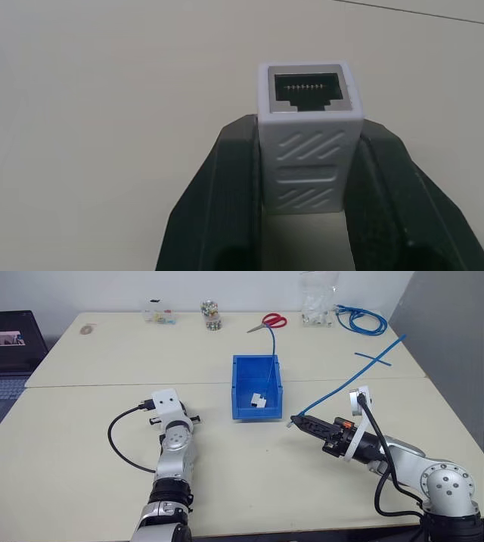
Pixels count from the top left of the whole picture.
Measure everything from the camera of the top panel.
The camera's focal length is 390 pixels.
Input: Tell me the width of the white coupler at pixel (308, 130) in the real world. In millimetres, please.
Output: The white coupler at pixel (308, 130): about 20mm.
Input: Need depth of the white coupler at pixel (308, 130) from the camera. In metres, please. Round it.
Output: Its depth is about 0.08m.
